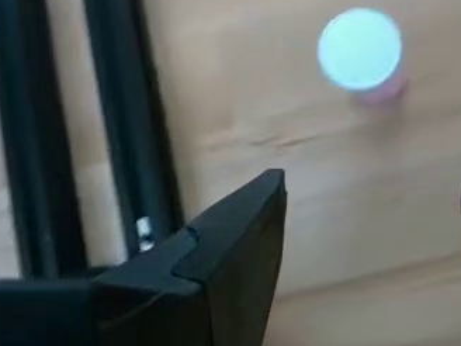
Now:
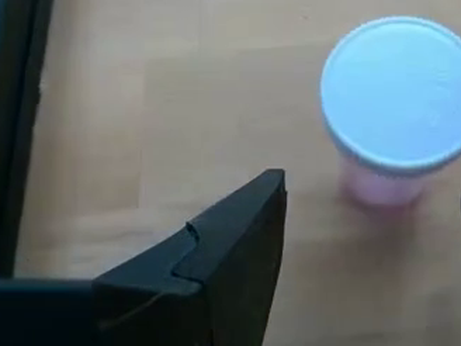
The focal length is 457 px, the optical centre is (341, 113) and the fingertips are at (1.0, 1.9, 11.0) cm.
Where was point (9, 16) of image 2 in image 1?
[127, 23]
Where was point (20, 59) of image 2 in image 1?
[141, 50]
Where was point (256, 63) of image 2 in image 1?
[288, 19]
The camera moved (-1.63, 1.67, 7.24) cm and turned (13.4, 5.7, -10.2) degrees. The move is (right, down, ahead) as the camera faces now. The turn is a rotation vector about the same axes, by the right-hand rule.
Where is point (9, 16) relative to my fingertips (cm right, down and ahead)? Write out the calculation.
Same point in image 1: (127, 23)
Lens distortion: small
With the camera's turn undone = (127, 23) rotated by (-13.4, -5.7, 10.2) degrees = (87, 88)
Parallax in x = 87 − 9 = 78 px
Pixels from centre = 87 − 341 = -254 px
Depth = (focal length × move right − pixels from centre × move ahead) ÷ parallax = (457 × (-1.63) − (-254) × 7.24) ÷ 78 = (-744.91 − (-1838.96)) ÷ 78 = 1094.05 ÷ 78 = 14.0 cm
Right of the camera ≈ -10.3 cm
Down from the camera ≈ -3.0 cm
Offset = (right, down, depth) − fingertips = (-10.3, -3.0, 14.0) − (1.0, 1.9, 11.0) = (-11.3, -4.9, 3.0) cm
Between the fingers? no
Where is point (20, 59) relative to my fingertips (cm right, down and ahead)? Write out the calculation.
Same point in image 1: (141, 50)
Lens distortion: small
With the camera's turn undone = (141, 50) rotated by (-13.4, -5.7, 10.2) degrees = (93, 117)
Parallax in x = 93 − 20 = 73 px
Pixels from centre = 93 − 341 = -248 px
Depth = (focal length × move right − pixels from centre × move ahead) ÷ parallax = (457 × (-1.63) − (-248) × 7.24) ÷ 73 = (-744.91 − (-1795.52)) ÷ 73 = 1050.61 ÷ 73 = 14.4 cm
Right of the camera = (x − centre x) × depth ÷ focal length = (20 − 341) × 14.4 ÷ 457 = -10.1 cm
Down from the camera = (y − centre y) × depth ÷ focal length = (59 − 113) × 14.4 ÷ 457 = -1.7 cm
Offset = (right, down, depth) − fingertips = (-10.1, -1.7, 14.4) − (1.0, 1.9, 11.0) = (-11.1, -3.6, 3.4) cm
Between the fingers? no
